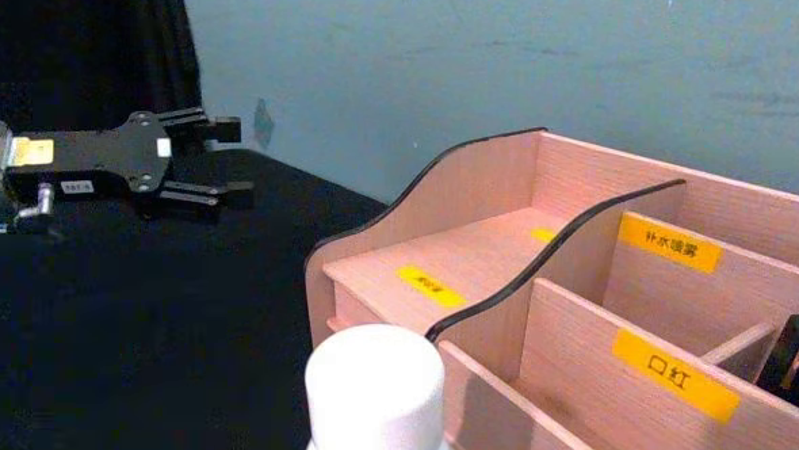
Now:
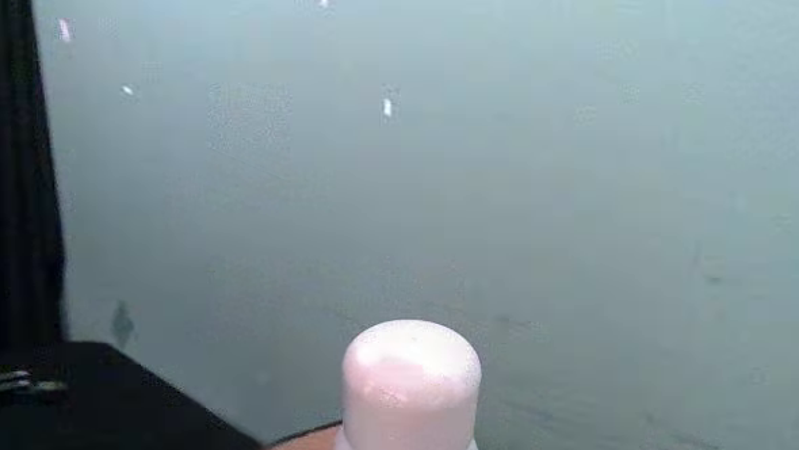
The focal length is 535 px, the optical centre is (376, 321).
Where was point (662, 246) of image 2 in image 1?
out of view
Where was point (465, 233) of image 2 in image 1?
out of view
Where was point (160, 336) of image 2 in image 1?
[303, 126]
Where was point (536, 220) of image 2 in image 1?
out of view
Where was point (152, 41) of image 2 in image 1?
out of view
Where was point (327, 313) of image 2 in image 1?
[489, 46]
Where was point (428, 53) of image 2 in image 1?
out of view
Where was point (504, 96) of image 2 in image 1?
out of view
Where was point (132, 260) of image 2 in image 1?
[266, 49]
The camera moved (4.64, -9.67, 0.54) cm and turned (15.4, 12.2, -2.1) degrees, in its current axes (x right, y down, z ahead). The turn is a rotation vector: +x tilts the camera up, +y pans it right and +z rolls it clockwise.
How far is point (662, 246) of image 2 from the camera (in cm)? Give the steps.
Match in image 1: out of view, so can't triangulate
Estimated depth ≈ 30.8 cm
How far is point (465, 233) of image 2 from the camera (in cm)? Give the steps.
Match in image 1: out of view, so can't triangulate
Estimated depth ≈ 39.4 cm
